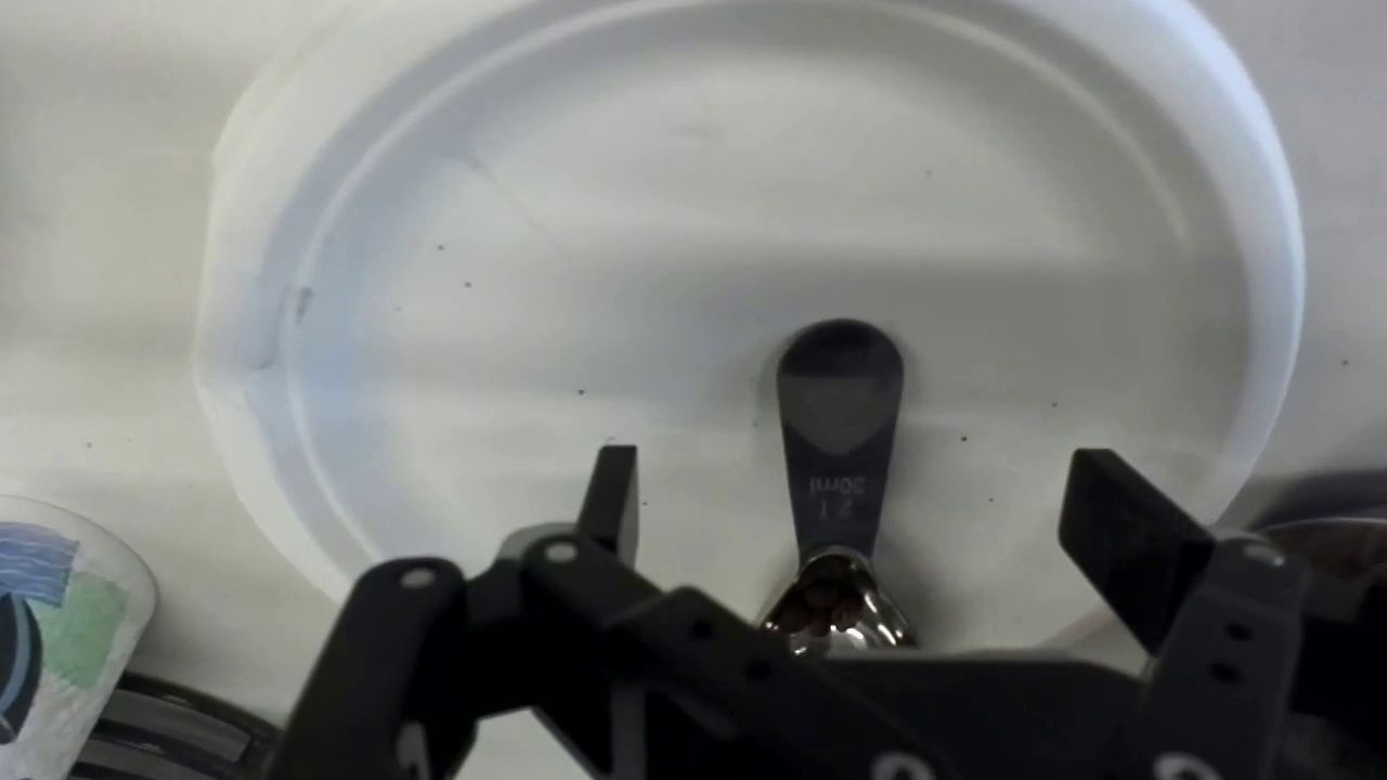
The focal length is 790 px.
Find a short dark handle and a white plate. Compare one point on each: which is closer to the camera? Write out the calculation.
Short dark handle: pixel (841, 432), depth ≈ 18.7 cm
White plate: pixel (747, 161), depth ≈ 15.4 cm
Compare the depths: 15.4 < 18.7
Answer: white plate
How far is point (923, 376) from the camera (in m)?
0.182
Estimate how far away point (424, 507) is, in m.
0.199
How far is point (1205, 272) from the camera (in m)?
0.160
